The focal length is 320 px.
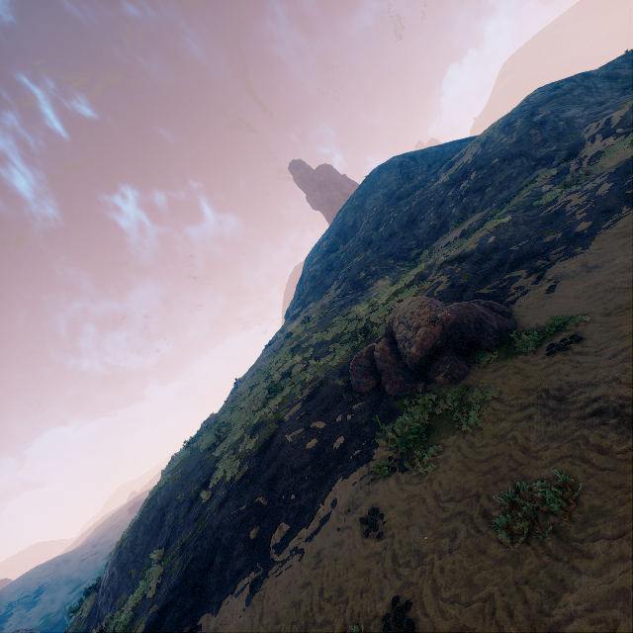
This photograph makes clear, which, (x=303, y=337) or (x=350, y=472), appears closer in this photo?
(x=350, y=472)

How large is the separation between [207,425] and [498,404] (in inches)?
676

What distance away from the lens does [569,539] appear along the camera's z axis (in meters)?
3.79

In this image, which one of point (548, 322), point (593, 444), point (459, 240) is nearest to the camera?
point (593, 444)

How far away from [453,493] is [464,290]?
925 cm

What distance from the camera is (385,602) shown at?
5.18 metres

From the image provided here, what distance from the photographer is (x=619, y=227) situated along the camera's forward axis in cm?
1079

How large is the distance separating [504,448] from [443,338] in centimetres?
422

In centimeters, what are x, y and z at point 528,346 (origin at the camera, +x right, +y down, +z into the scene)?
(563, 80, 840)

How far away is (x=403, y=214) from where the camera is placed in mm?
32219

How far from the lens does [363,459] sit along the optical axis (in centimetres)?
931

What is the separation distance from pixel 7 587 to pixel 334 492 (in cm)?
10266

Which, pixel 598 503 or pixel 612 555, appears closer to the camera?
pixel 612 555

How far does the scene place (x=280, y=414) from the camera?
45.3ft

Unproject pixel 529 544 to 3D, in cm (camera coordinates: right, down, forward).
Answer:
(278, 297, 412)

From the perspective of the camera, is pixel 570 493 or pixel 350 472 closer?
pixel 570 493

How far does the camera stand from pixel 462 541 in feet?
16.5

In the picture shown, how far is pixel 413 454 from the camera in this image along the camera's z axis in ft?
26.6

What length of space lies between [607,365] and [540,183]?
17.0 metres

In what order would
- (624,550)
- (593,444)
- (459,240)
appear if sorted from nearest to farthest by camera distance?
(624,550), (593,444), (459,240)

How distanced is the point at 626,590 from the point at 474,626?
1755 mm

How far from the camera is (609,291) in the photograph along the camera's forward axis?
812 cm

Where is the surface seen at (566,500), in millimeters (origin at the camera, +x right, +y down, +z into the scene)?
(3344, 2470, 4238)
